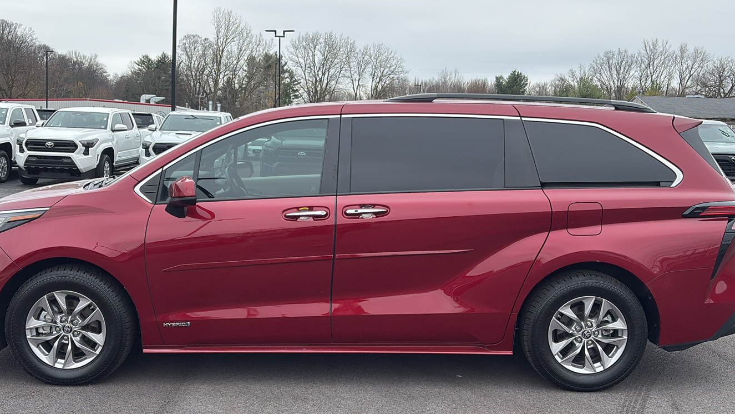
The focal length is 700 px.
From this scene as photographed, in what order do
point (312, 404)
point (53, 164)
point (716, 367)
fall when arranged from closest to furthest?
point (312, 404)
point (716, 367)
point (53, 164)

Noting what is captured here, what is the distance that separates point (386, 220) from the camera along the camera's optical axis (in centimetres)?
415

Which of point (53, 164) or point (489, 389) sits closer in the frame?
point (489, 389)

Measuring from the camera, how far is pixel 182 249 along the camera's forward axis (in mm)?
4133

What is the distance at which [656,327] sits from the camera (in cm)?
440

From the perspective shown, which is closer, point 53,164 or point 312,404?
point 312,404

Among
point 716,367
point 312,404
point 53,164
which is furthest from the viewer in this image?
point 53,164

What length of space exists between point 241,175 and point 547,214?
1911mm

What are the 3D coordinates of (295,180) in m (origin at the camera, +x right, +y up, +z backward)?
(-0.44, 0.16, -4.30)

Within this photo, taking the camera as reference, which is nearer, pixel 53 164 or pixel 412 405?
pixel 412 405

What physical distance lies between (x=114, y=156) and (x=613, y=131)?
16.2m

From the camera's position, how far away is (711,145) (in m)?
17.0

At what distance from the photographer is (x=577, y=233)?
14.0 ft

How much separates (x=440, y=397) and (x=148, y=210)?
83.1 inches

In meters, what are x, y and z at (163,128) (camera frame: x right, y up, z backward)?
(-5.72, 2.20, -19.43)

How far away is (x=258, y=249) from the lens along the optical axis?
4131 millimetres

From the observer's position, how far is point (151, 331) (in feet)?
13.9

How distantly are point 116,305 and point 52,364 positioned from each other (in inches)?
22.5

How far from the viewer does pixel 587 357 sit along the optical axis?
432 cm

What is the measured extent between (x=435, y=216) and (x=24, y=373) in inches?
112

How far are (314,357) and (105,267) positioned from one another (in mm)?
1618

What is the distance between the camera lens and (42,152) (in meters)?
16.6

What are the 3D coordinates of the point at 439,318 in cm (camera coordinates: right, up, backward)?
(44, -68, -425)
